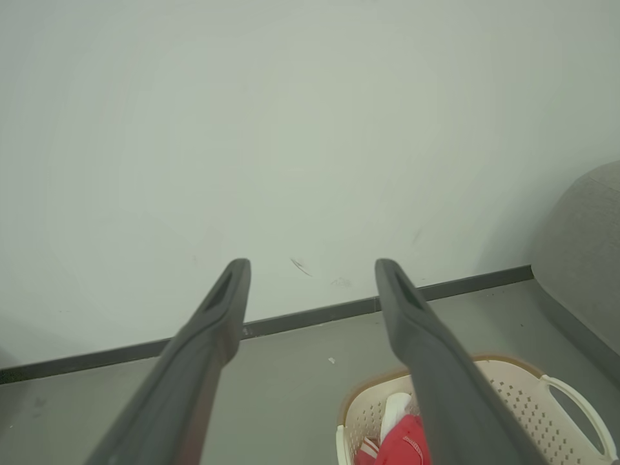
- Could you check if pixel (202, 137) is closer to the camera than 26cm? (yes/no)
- No
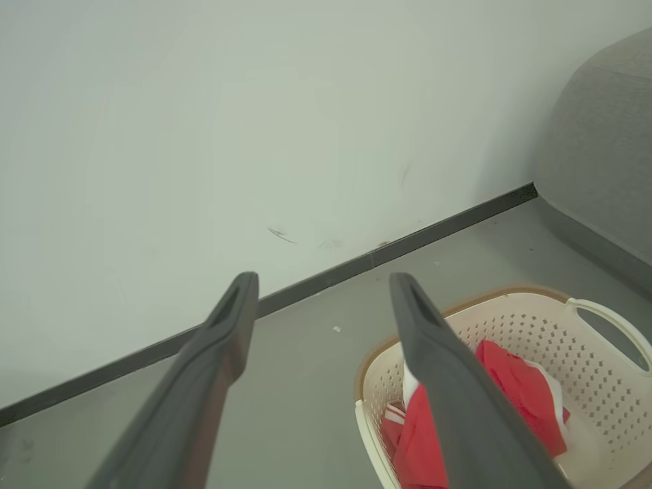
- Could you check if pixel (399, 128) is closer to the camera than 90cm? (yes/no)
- Yes
